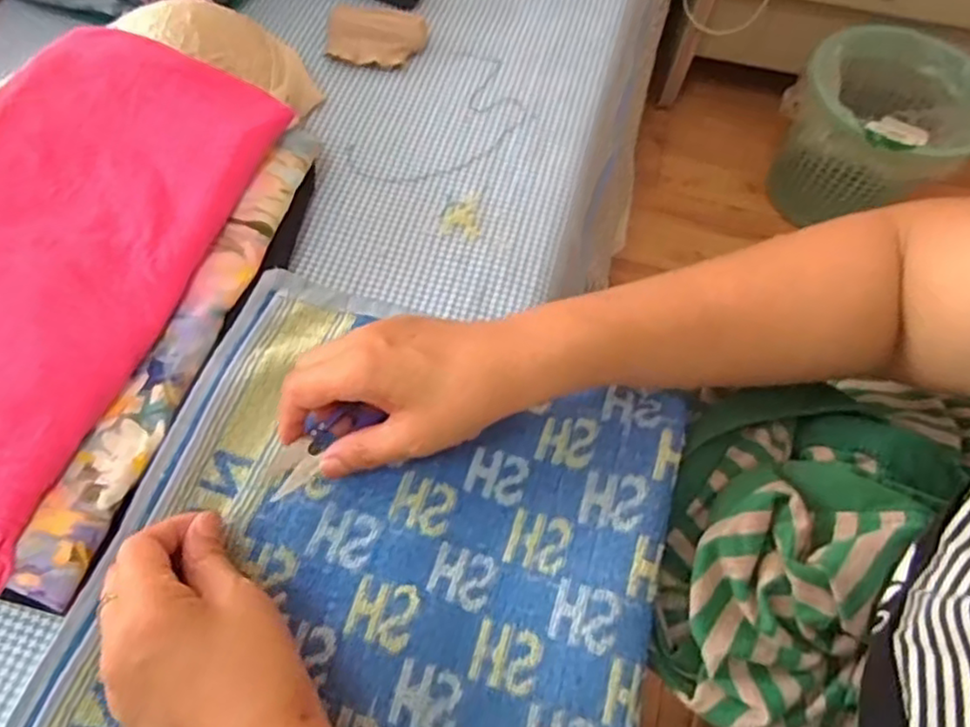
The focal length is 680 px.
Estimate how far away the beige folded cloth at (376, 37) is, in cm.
55.0
